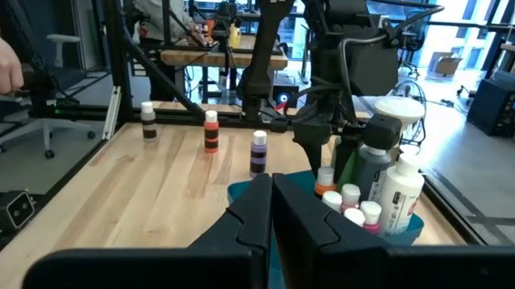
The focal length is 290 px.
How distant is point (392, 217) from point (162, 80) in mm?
632

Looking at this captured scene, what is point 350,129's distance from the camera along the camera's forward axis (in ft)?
1.375

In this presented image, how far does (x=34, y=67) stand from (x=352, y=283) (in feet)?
3.192

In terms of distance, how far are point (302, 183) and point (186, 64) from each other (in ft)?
4.554

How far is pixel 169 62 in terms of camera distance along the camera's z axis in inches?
67.68

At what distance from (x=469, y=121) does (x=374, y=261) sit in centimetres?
384.0

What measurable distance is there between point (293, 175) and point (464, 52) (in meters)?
4.966

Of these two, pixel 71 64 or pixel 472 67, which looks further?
pixel 472 67

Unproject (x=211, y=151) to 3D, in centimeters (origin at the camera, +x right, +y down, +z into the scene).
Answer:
(-11.1, 1.5, 70.9)

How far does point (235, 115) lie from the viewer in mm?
879

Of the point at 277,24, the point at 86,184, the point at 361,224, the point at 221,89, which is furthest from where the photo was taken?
the point at 221,89

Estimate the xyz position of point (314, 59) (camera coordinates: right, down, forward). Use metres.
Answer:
(0.078, -0.118, 0.410)

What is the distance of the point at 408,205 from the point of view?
405 mm

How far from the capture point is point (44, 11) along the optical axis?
108.59 inches

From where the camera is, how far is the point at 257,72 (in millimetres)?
753

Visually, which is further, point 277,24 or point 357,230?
point 277,24

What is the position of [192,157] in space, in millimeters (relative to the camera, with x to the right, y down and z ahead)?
(-152, 30, 688)

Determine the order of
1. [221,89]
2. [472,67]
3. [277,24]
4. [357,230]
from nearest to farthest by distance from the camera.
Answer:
[357,230]
[277,24]
[221,89]
[472,67]

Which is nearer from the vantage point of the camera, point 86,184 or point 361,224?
point 361,224

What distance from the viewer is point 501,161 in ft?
7.874

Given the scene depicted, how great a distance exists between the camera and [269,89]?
0.796m

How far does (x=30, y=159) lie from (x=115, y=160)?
1.816 metres

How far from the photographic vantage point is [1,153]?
201.4 cm
